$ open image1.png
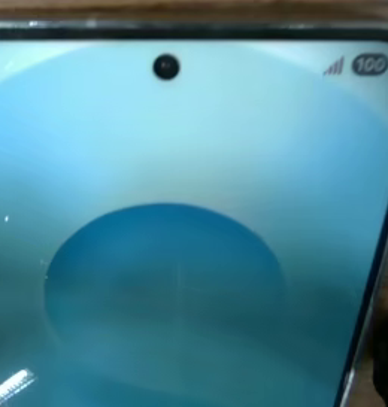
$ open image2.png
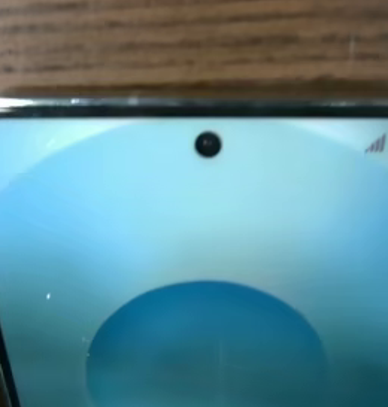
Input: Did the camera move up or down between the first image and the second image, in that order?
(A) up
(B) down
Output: (A)
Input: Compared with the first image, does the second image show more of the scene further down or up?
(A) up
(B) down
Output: (A)
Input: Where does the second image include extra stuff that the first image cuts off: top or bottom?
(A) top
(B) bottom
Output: (A)
